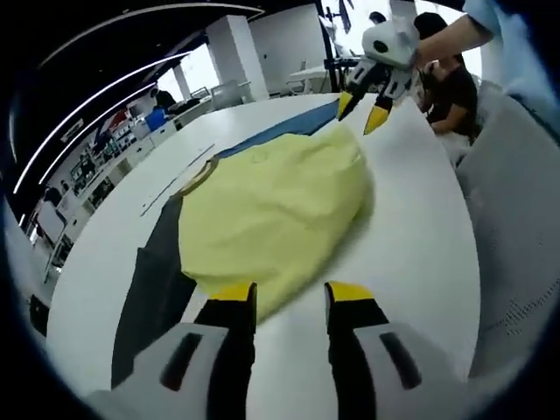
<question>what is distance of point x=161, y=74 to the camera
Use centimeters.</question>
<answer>395.4 centimeters</answer>
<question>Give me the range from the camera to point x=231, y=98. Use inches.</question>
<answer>92.5 inches</answer>
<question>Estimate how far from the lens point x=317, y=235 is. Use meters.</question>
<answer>0.168 meters</answer>
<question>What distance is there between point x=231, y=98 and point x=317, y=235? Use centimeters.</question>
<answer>286.8 centimeters</answer>
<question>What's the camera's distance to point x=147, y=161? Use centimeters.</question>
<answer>65.8 centimeters</answer>
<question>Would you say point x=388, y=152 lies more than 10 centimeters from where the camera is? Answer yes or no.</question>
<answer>yes</answer>
